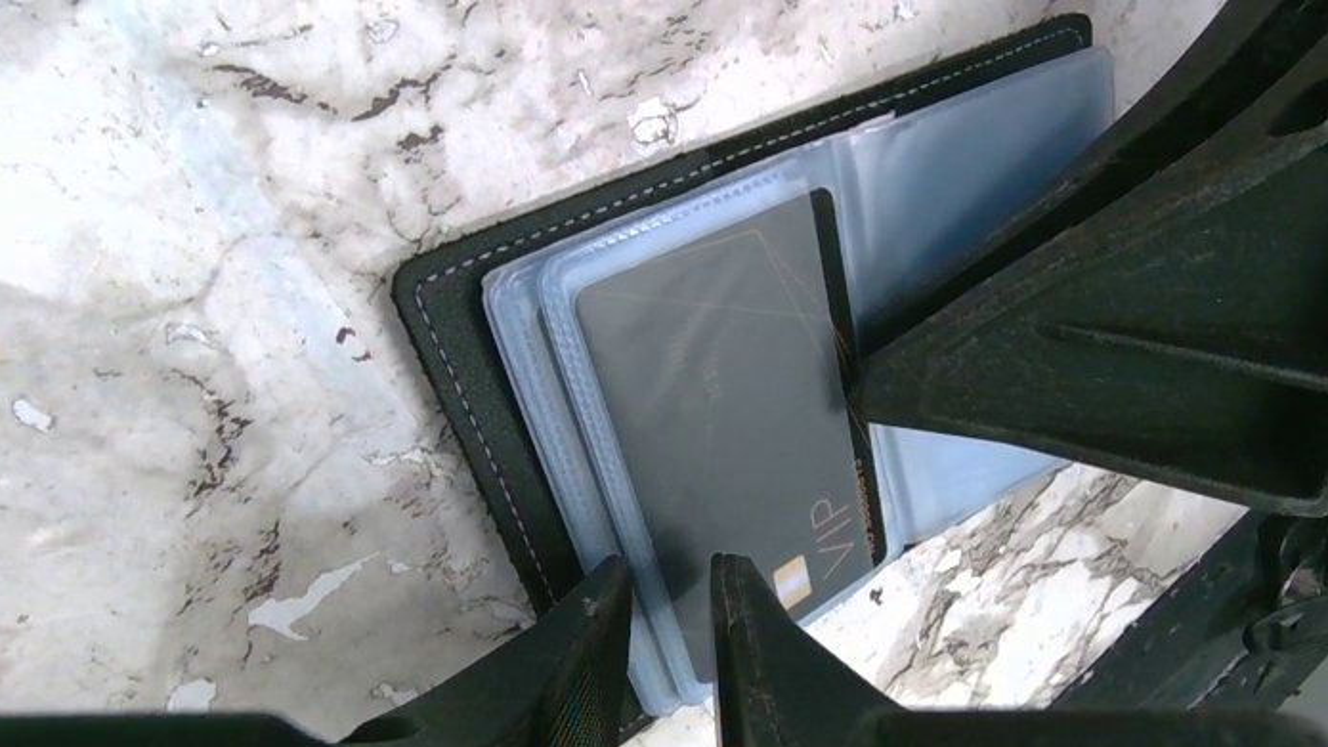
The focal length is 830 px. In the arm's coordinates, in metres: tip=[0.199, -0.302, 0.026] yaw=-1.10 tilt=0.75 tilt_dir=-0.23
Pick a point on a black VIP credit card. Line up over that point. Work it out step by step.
Black VIP credit card: at (717, 325)
Going straight down, the gripper lands at: (656, 561)
Gap right in the image ≈ 0.014 m
Gap up in the image ≈ 0.042 m
Image right, in the arm's axes = (cos(yaw), sin(yaw)) = (cos(-1.10), sin(-1.10)) = (0.454, -0.891)
Image up, in the arm's axes = (-sin(yaw), cos(yaw)) = (0.891, 0.454)
Move = gap right × image right + gap up × image up = 0.014 × (0.454, -0.891) + 0.042 × (0.891, 0.454) = (0.044, 0.007) m
Goal = tip + move = (0.199, -0.302) + (0.044, 0.007) = (0.243, -0.295) m
Length of the move = √(0.044² + 0.007²) = 0.045 m
Already lined up (within 0.02 m)? 0.045 ≥ 0.02, so no
